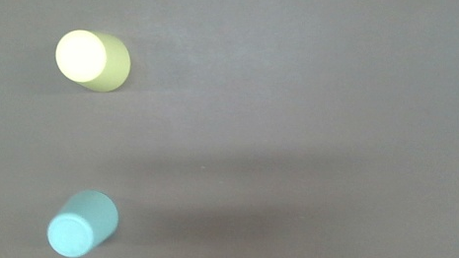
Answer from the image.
The distance from the camera to the light blue cup at (86,220) is 45.4 cm.
Side to side, the width of the light blue cup at (86,220) is about 6.5 cm.
From one end to the other, the light blue cup at (86,220) is roughly 9.9 cm.
